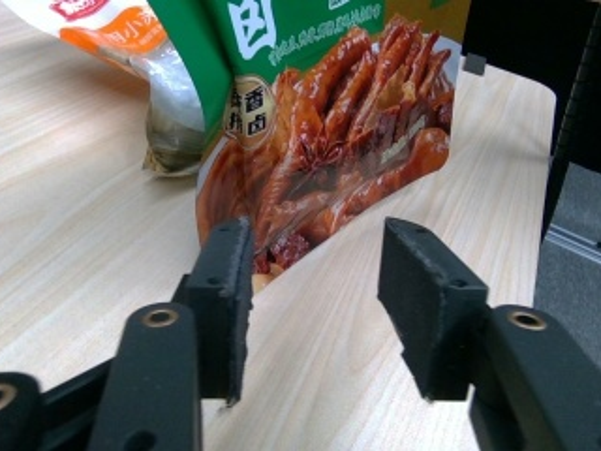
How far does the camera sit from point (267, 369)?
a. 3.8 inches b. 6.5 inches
b.
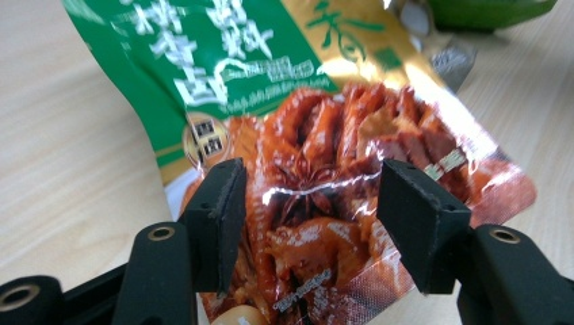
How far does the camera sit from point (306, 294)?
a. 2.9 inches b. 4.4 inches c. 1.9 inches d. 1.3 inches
b.
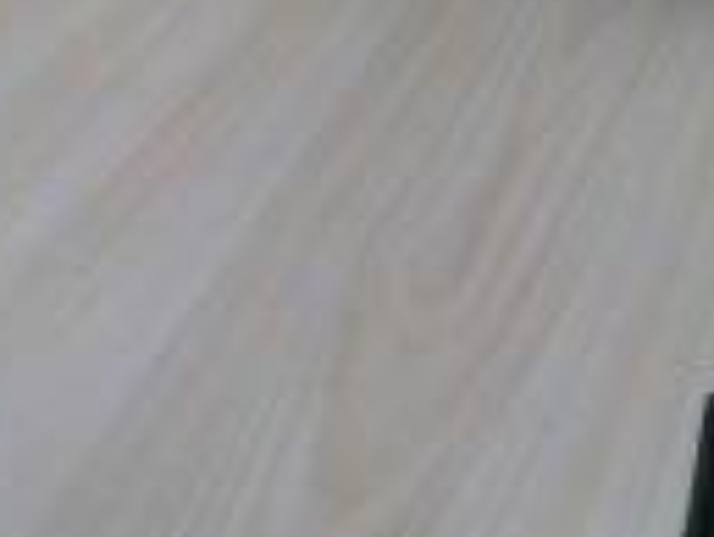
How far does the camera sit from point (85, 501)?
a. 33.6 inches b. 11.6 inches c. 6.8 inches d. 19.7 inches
c.
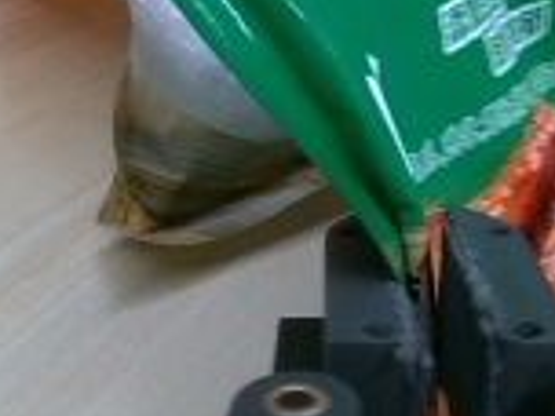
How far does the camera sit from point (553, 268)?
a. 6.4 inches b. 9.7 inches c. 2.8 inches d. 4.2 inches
d.
